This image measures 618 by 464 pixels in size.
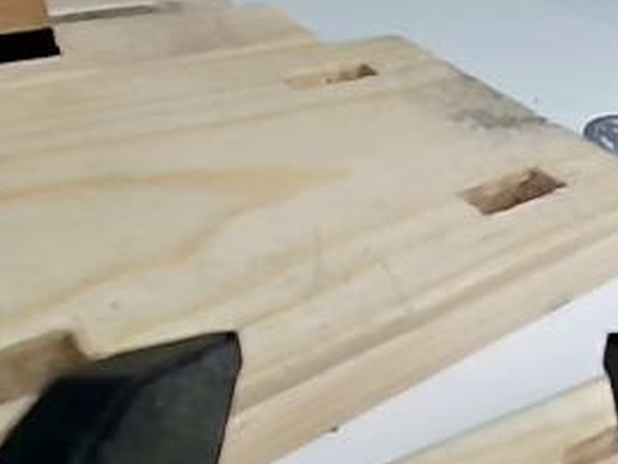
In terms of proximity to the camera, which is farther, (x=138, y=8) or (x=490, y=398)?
(x=138, y=8)

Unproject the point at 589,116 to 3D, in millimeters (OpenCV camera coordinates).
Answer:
(126, -52, 310)

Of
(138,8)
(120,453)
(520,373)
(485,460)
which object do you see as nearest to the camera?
(120,453)

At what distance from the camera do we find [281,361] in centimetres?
13.3

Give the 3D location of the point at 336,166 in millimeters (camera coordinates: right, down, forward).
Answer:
(8, -18, 198)

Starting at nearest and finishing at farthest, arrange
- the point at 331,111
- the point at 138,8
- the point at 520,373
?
the point at 520,373 < the point at 331,111 < the point at 138,8

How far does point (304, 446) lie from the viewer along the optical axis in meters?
0.14

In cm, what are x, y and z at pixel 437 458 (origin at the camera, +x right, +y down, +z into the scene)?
(2.3, 4.1, 12.0)

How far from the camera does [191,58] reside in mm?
254

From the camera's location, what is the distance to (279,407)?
5.31 inches

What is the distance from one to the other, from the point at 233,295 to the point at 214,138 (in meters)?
0.07

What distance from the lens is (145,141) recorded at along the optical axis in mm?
202

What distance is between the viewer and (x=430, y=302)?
15.3 centimetres

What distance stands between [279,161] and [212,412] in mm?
114

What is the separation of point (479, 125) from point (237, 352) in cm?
15.3

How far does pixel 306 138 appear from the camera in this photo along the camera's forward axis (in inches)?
8.33

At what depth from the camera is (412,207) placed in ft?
0.60

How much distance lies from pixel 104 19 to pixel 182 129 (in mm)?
89

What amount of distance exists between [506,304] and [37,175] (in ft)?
0.39

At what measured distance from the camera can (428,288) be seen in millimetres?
156

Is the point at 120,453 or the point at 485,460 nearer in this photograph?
the point at 120,453

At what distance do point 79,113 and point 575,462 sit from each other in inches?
6.41
